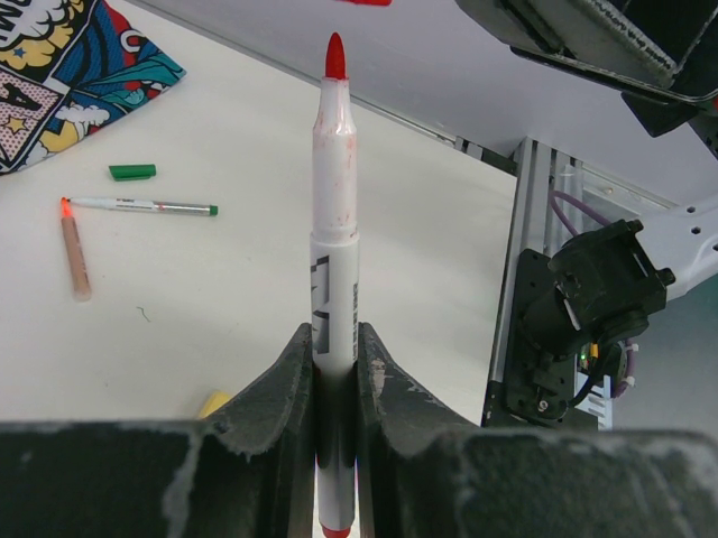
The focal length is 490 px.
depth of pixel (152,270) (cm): 41.6
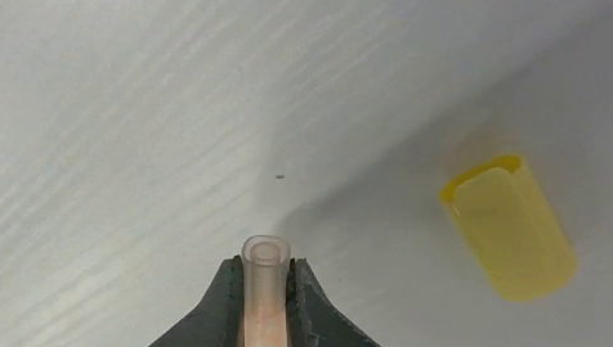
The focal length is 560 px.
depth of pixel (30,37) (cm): 14.9
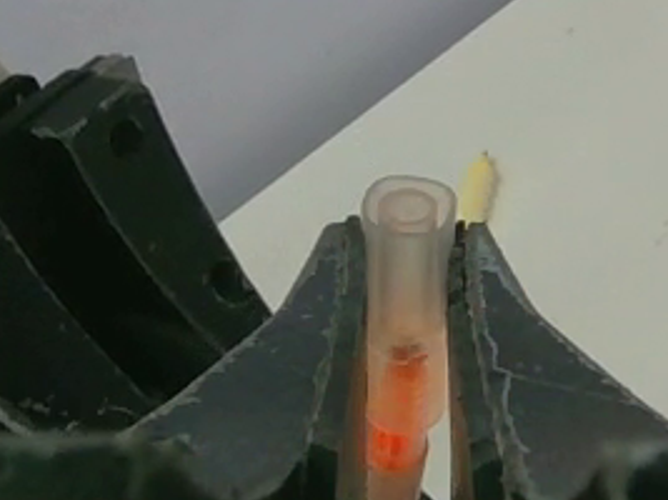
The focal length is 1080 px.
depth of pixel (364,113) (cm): 90.0
